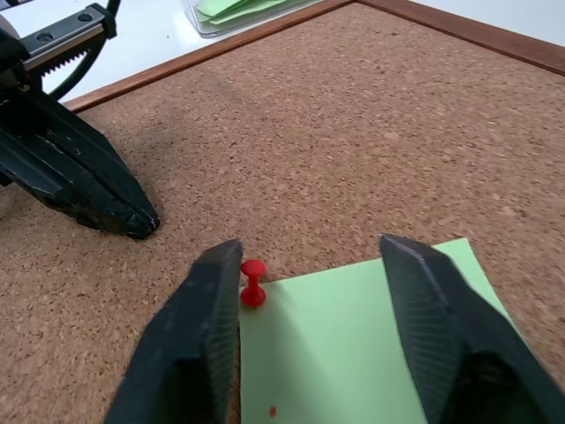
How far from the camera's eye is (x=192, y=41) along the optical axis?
0.931 ft

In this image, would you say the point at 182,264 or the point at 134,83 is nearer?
the point at 182,264

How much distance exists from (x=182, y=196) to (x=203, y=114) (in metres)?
0.062

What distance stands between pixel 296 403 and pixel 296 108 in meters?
0.131

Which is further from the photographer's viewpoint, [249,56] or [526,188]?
[249,56]

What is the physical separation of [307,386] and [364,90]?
0.138m

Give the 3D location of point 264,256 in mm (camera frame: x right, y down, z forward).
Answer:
(-5, 14, 116)

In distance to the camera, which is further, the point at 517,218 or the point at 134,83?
the point at 134,83

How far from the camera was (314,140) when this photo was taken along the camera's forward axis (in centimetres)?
15.2

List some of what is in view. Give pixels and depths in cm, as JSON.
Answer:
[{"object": "green note", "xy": [352, 345], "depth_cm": 9.2}, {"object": "red pushpin", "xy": [253, 283], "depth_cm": 9.9}]

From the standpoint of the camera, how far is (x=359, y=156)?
14.0cm

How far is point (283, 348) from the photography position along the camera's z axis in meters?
0.095

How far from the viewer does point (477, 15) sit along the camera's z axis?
225mm

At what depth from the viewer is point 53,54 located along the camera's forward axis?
0.136 meters

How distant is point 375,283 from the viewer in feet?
0.336

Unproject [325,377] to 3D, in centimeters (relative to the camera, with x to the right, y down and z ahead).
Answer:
(1.2, 4.2, 8.8)

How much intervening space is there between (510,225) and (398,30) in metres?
0.152

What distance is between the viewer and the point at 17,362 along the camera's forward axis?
10.7 centimetres
